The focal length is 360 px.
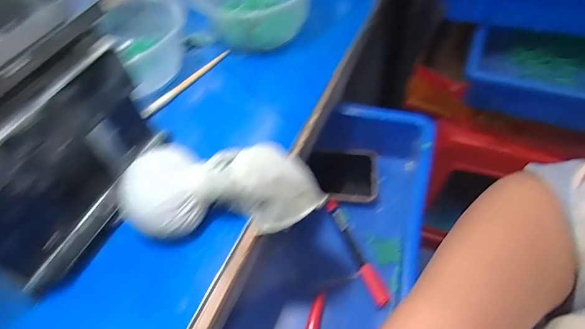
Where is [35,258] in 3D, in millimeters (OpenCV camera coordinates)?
(-178, 65, 248)

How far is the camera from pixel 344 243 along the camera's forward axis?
0.401 meters

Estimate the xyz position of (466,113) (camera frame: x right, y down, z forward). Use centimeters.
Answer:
(31.4, -9.2, 64.9)

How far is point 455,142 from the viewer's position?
2.186ft

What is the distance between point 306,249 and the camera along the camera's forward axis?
0.401 meters

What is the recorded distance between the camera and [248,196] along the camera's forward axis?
25.8 cm

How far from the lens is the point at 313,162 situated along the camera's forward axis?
1.560 ft

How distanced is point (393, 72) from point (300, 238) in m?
0.641

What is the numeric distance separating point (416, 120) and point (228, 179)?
24.4 cm

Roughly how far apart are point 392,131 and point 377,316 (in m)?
0.203

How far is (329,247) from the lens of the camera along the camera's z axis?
1.315 ft

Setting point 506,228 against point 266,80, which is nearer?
point 506,228

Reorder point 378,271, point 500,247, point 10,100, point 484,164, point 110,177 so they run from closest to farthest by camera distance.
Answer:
point 10,100 < point 500,247 < point 110,177 < point 378,271 < point 484,164

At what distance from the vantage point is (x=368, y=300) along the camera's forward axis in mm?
364

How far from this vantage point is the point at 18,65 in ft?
0.615

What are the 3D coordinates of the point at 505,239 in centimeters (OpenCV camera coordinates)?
(14.6, 5.1, 24.6)

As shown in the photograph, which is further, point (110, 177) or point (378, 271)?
point (378, 271)

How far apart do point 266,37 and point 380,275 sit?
0.276 metres

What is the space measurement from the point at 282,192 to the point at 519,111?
45.6 cm

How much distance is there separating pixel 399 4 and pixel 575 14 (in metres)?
0.287

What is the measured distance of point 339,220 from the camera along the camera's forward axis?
409 mm

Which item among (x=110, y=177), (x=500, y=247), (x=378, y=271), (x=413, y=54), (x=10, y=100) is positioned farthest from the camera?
(x=413, y=54)

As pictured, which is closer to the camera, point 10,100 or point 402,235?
point 10,100
